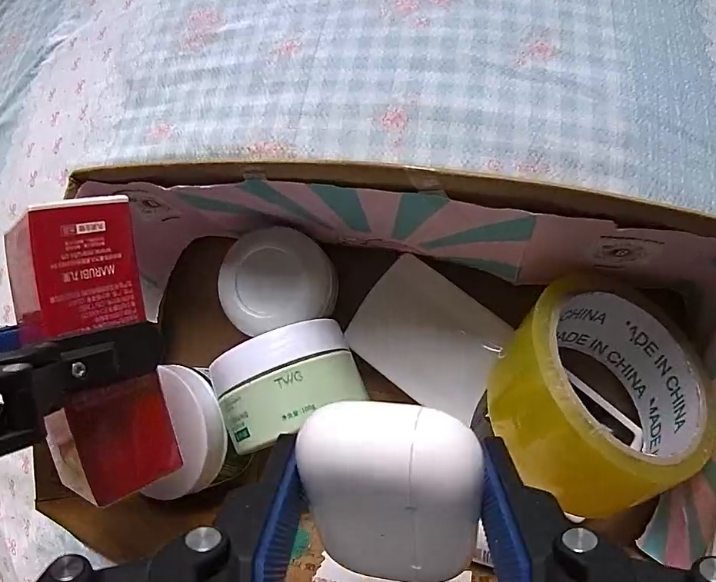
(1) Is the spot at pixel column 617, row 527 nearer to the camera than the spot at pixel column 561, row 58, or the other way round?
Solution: The spot at pixel column 617, row 527, I think.
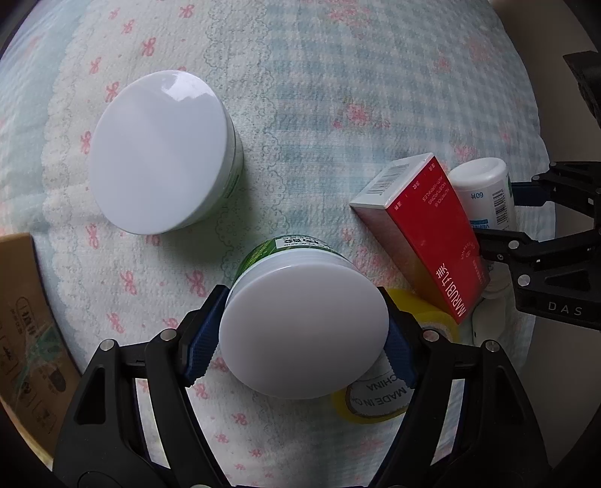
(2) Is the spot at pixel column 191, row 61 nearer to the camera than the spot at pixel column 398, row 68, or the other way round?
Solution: The spot at pixel column 191, row 61, I think.
